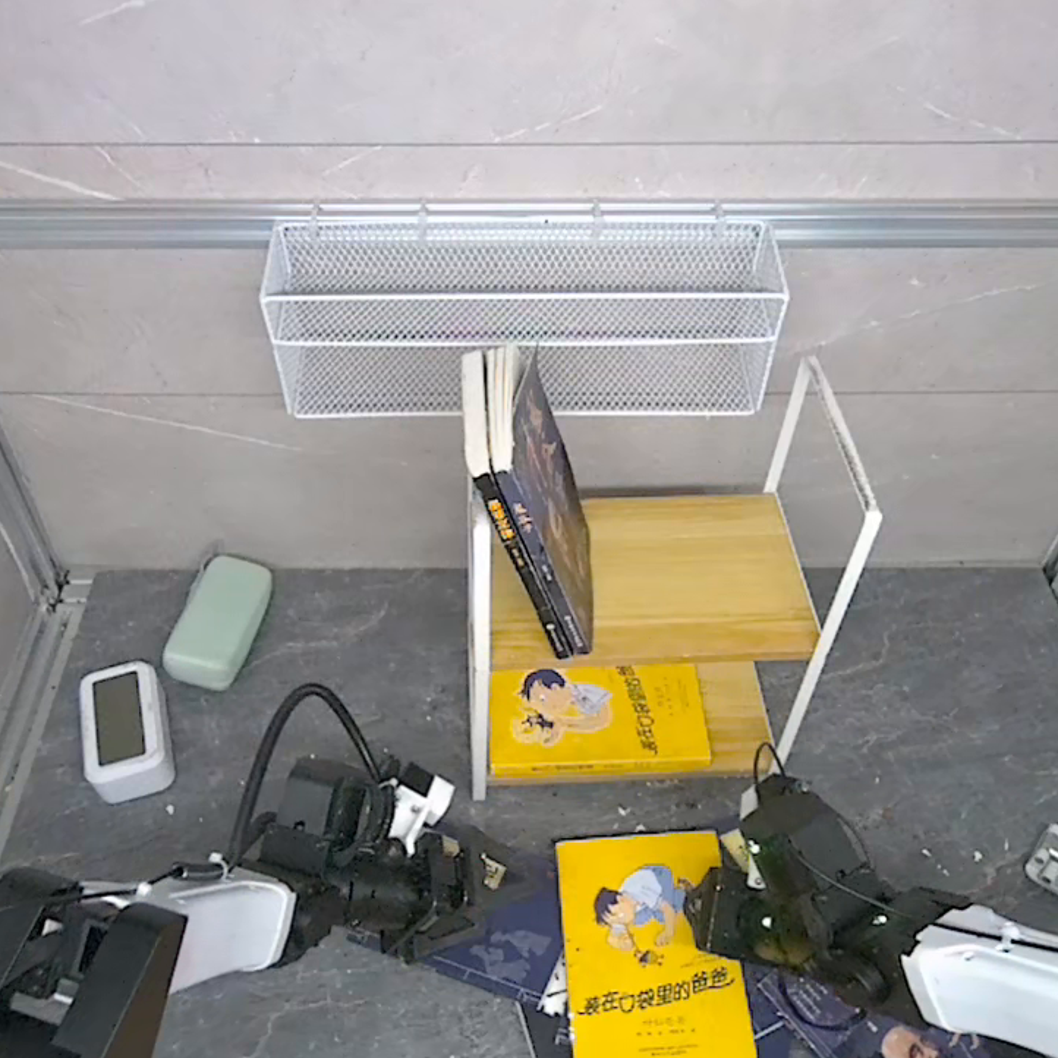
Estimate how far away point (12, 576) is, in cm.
123.3
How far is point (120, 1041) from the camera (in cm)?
48.6
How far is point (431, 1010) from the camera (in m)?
0.91
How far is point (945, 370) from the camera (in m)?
1.08
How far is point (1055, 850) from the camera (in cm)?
98.3
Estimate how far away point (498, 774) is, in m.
1.00
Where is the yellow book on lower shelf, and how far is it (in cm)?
(610, 715), 104.3 cm
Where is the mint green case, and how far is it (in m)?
(216, 626), 1.154 m
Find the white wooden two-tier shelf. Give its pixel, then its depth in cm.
(712, 582), 93.6 cm
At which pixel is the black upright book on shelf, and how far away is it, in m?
(515, 435), 0.754 m
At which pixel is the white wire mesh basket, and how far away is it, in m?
(331, 290), 0.942 m
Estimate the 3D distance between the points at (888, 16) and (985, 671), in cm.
64.3
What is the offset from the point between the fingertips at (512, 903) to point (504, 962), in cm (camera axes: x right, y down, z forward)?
-0.6, 5.3, 1.5
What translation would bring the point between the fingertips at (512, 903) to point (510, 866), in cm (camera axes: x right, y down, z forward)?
-0.1, -3.9, -4.3
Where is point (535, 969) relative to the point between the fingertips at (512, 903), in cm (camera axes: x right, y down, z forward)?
2.0, 5.6, 0.2
